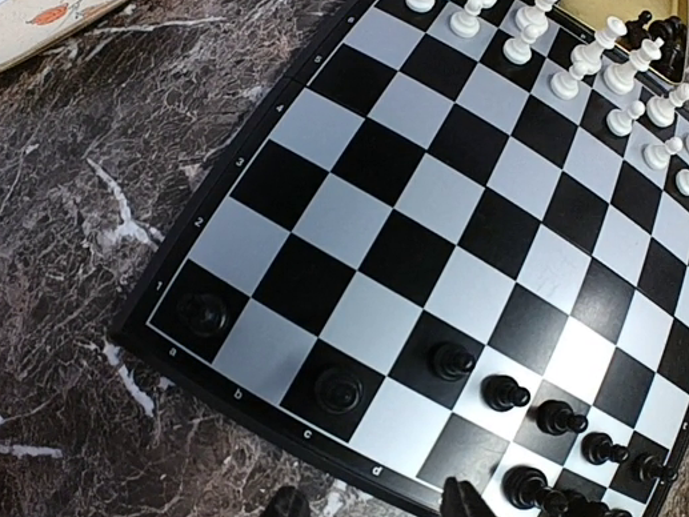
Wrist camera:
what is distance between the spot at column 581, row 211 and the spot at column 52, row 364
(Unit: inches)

10.5 in

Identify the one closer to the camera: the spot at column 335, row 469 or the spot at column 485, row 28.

the spot at column 335, row 469

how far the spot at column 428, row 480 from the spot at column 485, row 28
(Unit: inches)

9.0 in

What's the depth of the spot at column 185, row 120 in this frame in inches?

8.4 in

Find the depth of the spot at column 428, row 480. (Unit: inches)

6.7 in

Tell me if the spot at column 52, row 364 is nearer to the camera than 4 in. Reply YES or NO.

NO

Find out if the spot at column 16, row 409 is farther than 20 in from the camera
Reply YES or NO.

NO

